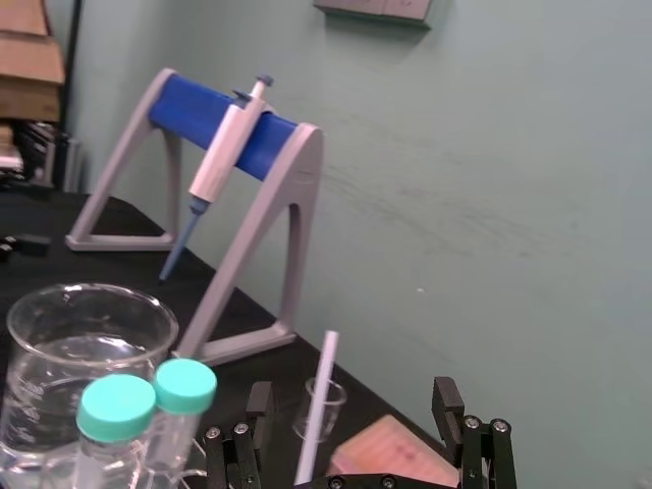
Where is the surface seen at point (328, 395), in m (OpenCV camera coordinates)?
(-0.001, 0.144, 0.398)

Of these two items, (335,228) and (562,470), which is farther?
(335,228)

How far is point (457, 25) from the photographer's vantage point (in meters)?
0.673

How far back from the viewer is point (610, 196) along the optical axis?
56.0 cm

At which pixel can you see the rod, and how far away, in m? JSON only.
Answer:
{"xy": [318, 409], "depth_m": 0.220}

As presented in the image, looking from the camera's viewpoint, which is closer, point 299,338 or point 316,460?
point 316,460

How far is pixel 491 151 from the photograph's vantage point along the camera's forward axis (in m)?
0.651

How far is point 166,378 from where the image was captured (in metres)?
0.222

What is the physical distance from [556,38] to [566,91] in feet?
0.269

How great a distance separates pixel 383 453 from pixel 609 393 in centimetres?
43.2

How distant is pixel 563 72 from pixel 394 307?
467 millimetres

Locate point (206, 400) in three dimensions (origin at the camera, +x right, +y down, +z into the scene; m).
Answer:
(-0.070, 0.085, 0.225)

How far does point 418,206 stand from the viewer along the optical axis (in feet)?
2.391

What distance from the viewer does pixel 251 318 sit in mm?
558

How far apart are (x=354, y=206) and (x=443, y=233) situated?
194 mm

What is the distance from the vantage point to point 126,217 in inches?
28.67

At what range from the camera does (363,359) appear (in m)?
0.814

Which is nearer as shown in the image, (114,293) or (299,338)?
(114,293)
